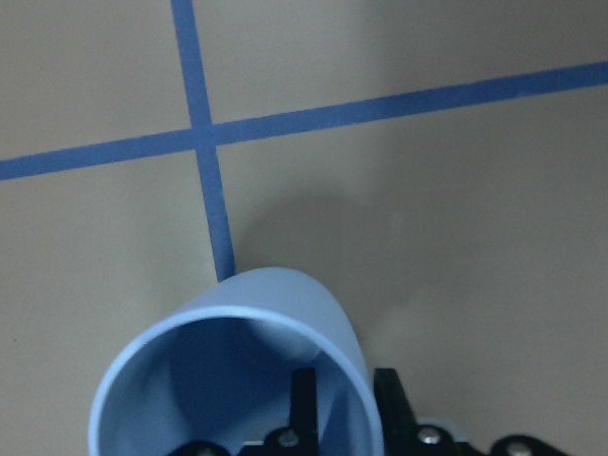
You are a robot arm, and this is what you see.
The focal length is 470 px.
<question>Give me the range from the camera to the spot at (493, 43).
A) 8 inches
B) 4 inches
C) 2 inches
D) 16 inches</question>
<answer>A</answer>
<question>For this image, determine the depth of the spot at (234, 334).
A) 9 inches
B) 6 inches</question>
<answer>A</answer>
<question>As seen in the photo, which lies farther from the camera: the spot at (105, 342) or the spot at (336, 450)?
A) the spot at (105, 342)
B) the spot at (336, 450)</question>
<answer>A</answer>
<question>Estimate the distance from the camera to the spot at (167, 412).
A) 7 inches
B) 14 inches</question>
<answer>A</answer>
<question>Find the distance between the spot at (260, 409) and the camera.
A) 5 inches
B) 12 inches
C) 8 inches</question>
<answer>C</answer>
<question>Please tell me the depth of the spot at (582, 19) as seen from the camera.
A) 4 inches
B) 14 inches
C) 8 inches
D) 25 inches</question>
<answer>C</answer>
